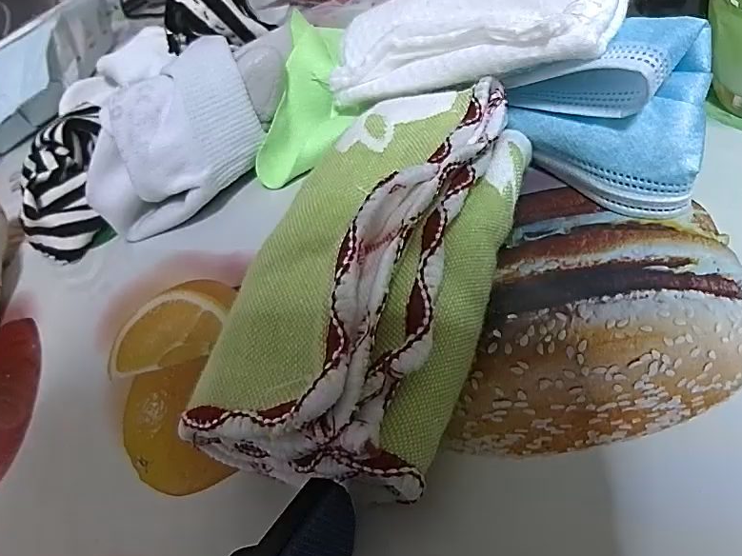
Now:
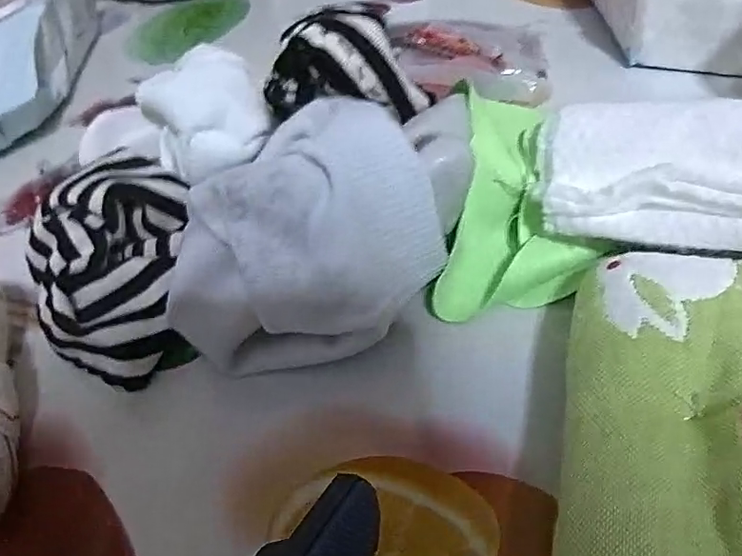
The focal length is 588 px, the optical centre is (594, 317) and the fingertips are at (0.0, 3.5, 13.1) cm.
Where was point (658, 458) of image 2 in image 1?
[313, 233]
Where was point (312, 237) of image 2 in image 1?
[161, 125]
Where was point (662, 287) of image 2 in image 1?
[385, 117]
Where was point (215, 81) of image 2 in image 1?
[147, 47]
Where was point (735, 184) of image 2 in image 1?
[442, 25]
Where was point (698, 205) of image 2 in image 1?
[419, 51]
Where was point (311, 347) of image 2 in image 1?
[173, 211]
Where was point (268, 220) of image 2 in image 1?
[134, 116]
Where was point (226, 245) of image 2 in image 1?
[112, 137]
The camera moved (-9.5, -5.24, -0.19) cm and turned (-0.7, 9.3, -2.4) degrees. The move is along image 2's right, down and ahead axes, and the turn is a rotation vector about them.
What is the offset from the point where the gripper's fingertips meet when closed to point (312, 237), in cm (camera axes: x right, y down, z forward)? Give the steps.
Same point in image 1: (161, 125)
Lens distortion: too large to triangulate
Depth by eye ~ 12.1 cm
Right of the camera ~ -6.3 cm
Down from the camera ~ -1.8 cm
Offset = (right, down, depth) - fingertips = (-6.3, -1.8, 12.1) - (0.0, 3.5, 13.1) = (-6.3, -5.3, -1.0) cm
If I closed now, would that point be between the fingertips? no
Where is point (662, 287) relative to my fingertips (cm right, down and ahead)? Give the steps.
Same point in image 1: (385, 117)
Lens distortion: large, but it has little effect on this depth
With the camera's turn undone = (385, 117) rotated by (0.7, -9.3, 2.4) degrees = (278, 82)
Disparity in x = 278 - 662 = -384 px
Pixels from centre = 278 - 594 = -316 px
Depth = (focal length * move right - pixels from centre * move ahead) / disparity = (588 * (-9.5) - (-316) * (-0.19)) / (-384) = (-5586 - 60.04) / (-384) = -5646.04 / (-384) = 14.7 cm
Right of the camera = (x - centre x) * depth / focal length = (662 - 594) * 14.7 / 588 = 1.7 cm
Down from the camera = (y - centre y) * depth / focal length = (287 - 317) * 14.7 / 588 = -0.8 cm
Offset = (right, down, depth) - fingertips = (1.7, -0.8, 14.7) - (0.0, 3.5, 13.1) = (1.7, -4.3, 1.6) cm
If I closed now, would that point be between the fingertips? no
